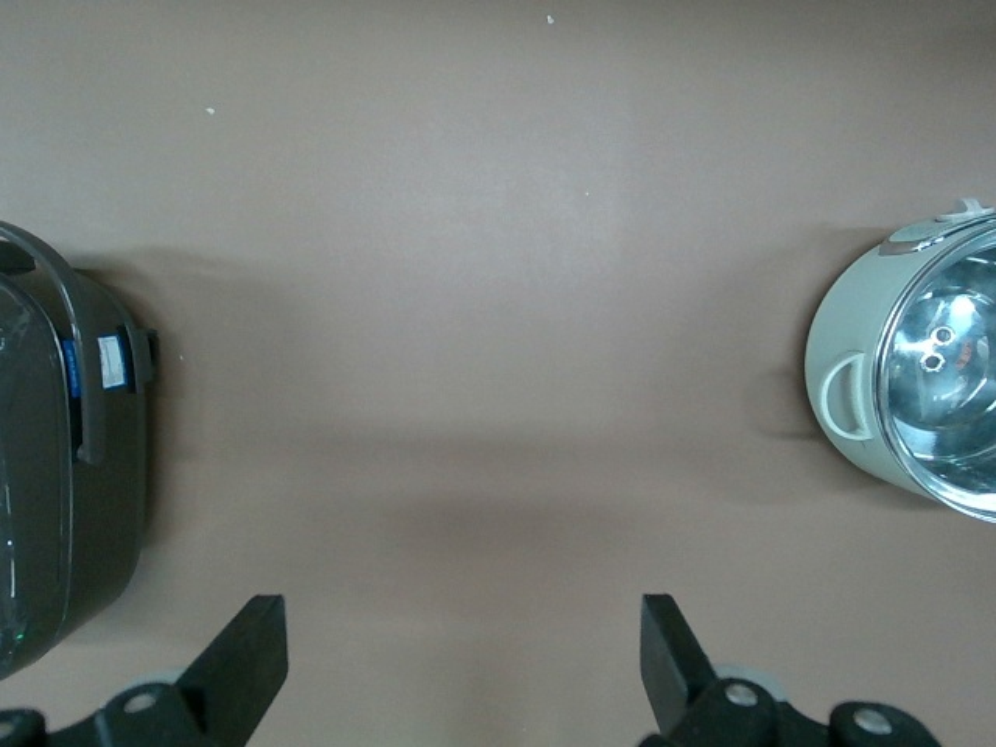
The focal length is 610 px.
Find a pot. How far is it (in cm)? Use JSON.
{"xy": [848, 333], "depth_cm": 50.7}
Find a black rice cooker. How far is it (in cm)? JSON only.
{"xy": [64, 467], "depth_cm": 47.1}
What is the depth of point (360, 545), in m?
0.634
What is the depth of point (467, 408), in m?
0.613
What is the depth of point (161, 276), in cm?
60.3
